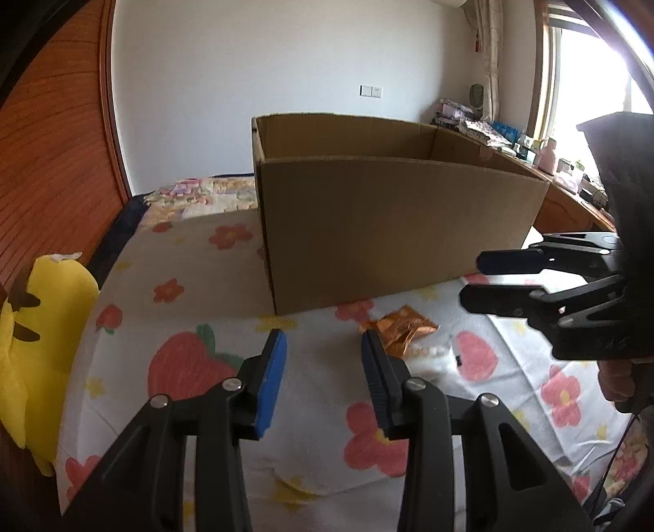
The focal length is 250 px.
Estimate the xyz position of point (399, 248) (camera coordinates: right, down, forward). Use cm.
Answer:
(5.4, -1.7, 17.8)

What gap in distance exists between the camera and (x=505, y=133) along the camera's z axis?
126.7 centimetres

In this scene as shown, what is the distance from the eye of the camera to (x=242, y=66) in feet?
3.902

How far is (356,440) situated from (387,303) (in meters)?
0.118

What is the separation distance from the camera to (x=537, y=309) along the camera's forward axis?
0.092m

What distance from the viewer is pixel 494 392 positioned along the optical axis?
0.461ft

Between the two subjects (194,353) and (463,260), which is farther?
(463,260)

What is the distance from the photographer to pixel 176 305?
0.192m

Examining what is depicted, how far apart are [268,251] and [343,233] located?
47mm

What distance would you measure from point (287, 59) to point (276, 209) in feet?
5.875

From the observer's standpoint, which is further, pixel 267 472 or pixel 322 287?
pixel 322 287

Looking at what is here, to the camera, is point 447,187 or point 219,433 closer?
point 219,433

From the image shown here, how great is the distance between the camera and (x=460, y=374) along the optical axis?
155 mm

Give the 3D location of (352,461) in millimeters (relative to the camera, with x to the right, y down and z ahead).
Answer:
(16, 108, 113)

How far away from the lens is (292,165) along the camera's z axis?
116 millimetres

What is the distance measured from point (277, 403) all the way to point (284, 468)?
43mm

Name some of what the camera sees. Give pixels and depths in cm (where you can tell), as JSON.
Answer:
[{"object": "open cardboard box", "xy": [393, 229], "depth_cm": 16.3}, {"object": "cluttered desk", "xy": [564, 180]}, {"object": "wooden headboard", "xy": [53, 164]}, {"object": "yellow plush toy", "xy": [41, 340]}, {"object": "shiny orange snack packet", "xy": [403, 328], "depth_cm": 16.4}]

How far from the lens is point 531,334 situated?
17.8 cm
